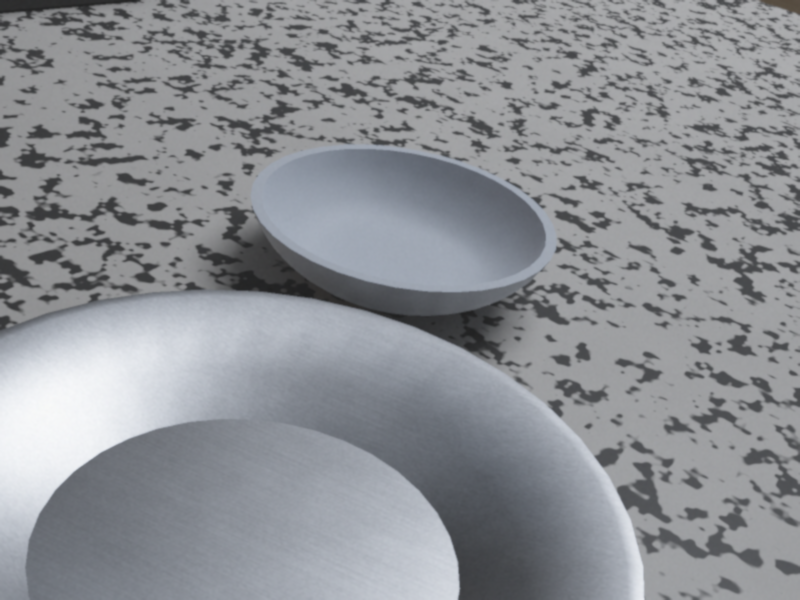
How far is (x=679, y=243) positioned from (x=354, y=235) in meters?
0.113

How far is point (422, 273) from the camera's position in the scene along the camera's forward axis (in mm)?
321

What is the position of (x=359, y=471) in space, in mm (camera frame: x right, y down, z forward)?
(-9, 37, 243)

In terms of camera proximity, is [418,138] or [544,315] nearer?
[544,315]

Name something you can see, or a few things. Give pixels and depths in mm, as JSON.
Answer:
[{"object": "bowl", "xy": [401, 228], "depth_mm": 342}]

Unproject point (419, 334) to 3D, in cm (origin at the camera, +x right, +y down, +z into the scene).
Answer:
(0.5, 0.8, 26.8)

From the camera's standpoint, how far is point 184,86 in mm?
420

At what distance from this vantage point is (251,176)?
365 mm

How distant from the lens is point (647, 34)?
22.77 inches

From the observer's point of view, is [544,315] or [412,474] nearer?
[412,474]

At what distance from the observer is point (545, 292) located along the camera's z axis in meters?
0.332

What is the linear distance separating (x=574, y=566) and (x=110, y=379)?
10.6 centimetres

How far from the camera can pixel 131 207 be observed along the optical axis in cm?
33.5

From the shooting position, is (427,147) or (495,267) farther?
(427,147)

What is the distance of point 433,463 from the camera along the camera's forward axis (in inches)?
9.62

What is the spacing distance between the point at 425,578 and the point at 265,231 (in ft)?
0.371

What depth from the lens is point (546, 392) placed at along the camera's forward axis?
28.7 centimetres

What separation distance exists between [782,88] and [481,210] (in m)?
0.260
